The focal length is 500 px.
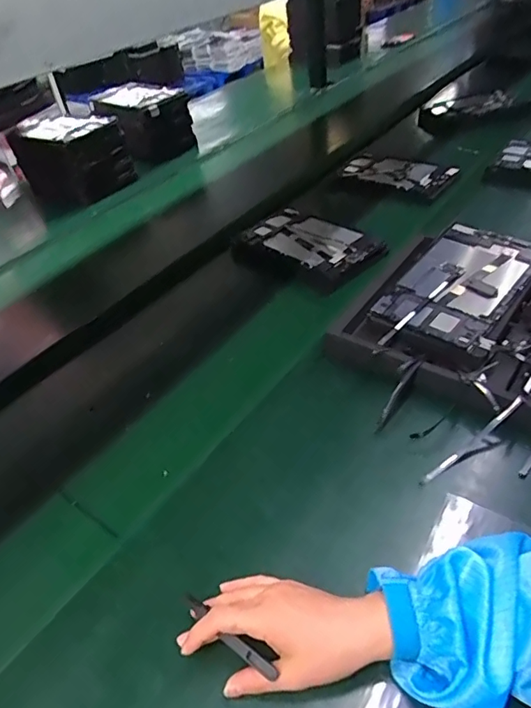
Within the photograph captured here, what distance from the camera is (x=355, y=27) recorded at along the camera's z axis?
225.7cm

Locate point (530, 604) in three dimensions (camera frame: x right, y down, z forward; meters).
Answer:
(0.191, 0.181, 0.361)

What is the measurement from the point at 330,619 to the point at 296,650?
34 millimetres

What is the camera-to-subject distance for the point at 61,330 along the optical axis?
1.475 m

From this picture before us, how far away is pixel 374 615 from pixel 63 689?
0.260 metres

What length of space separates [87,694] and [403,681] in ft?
0.824

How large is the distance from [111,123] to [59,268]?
0.439 metres

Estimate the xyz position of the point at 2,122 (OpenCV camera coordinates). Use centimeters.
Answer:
(-54.0, -47.7, 102.7)

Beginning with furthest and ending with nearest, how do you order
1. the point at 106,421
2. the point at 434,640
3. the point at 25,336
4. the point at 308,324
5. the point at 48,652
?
the point at 25,336 → the point at 106,421 → the point at 308,324 → the point at 48,652 → the point at 434,640

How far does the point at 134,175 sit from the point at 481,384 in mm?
1009

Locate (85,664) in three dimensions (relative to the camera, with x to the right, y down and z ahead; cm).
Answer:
(-15.0, 26.0, 41.8)

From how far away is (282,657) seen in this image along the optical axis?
381 millimetres

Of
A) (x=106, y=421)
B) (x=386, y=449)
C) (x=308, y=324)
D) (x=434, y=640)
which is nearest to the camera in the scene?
(x=434, y=640)

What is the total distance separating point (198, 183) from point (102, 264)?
35.5cm

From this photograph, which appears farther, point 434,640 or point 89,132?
point 89,132

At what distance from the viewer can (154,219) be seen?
1.367 m

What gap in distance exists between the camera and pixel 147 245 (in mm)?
1396

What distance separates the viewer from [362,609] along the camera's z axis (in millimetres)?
390

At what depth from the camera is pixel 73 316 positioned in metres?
1.493

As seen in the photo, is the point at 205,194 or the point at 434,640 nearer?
the point at 434,640

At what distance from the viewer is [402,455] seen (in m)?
0.536

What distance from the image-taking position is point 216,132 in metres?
1.598
